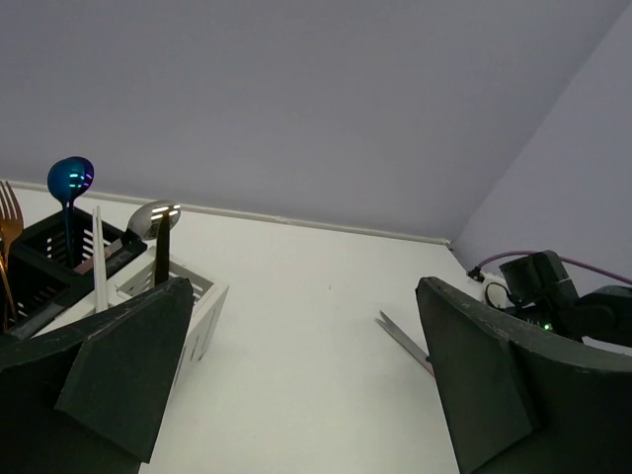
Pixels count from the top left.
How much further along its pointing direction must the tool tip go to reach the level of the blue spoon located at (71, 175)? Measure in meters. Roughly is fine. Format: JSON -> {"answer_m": 0.26}
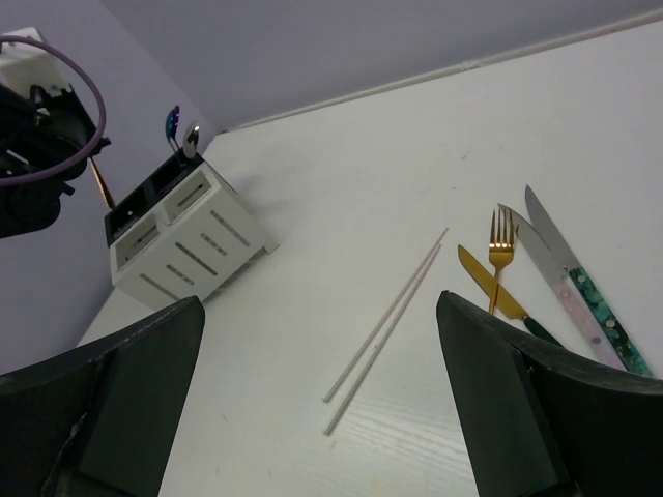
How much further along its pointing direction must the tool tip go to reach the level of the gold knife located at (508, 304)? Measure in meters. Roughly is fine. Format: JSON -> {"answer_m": 0.12}
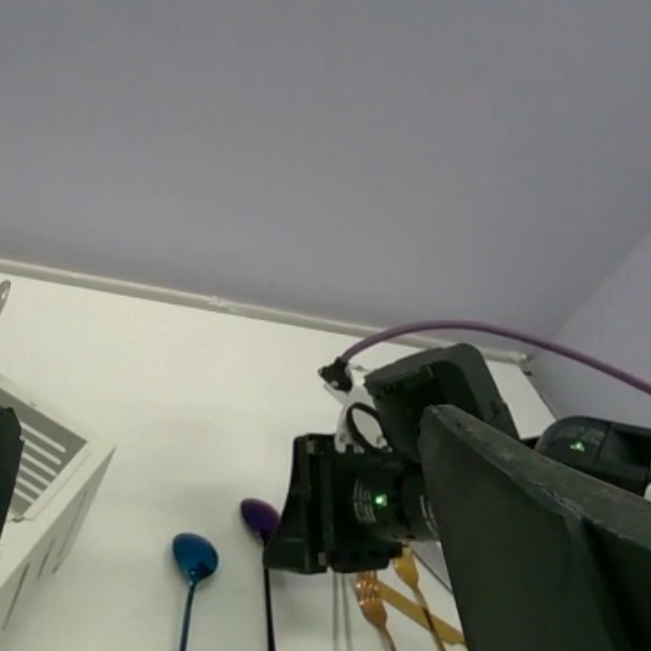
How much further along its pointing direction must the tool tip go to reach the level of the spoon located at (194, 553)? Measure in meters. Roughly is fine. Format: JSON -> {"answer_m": 0.14}
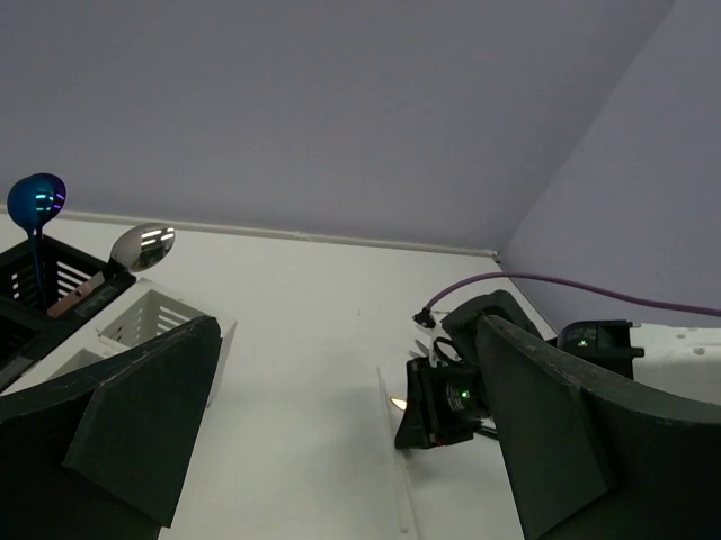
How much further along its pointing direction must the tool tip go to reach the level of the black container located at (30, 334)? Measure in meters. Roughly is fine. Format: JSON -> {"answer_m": 0.11}
